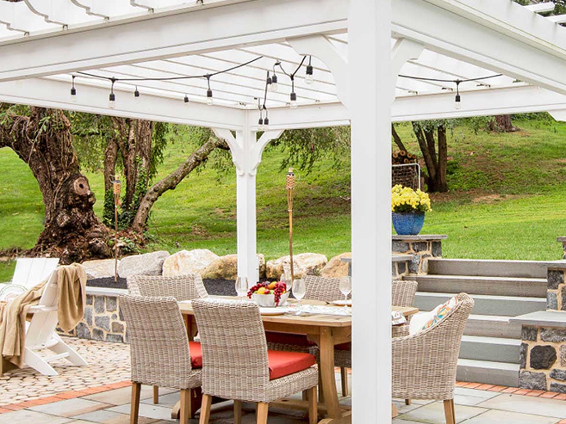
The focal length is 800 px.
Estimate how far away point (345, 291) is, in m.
5.58
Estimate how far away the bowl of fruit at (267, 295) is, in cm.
563.7
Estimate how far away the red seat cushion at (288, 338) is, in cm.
596.5
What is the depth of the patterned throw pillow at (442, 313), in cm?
482.4
